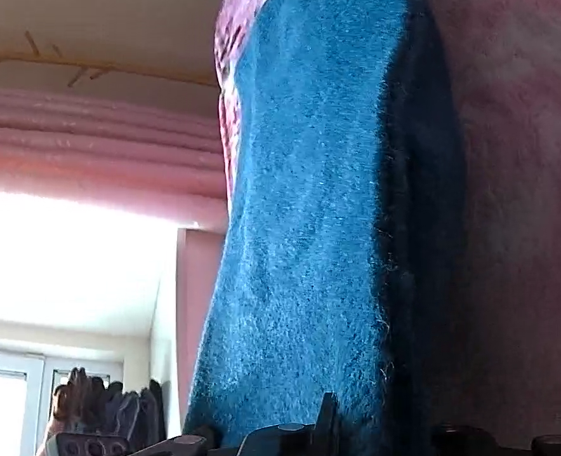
how far is point (x=488, y=173) from point (x=84, y=156) in real life
[A] 300 mm [B] 639 mm [C] 1359 mm
Answer:
C
What margin of depth does point (x=10, y=304) have over point (x=450, y=42)?
[A] 3156 mm [B] 5393 mm [C] 1847 mm [D] 1081 mm
Answer:
C
Work out whether point (x=40, y=218) or point (x=488, y=173) is the more distant one.
[A] point (x=40, y=218) [B] point (x=488, y=173)
Answer:
A
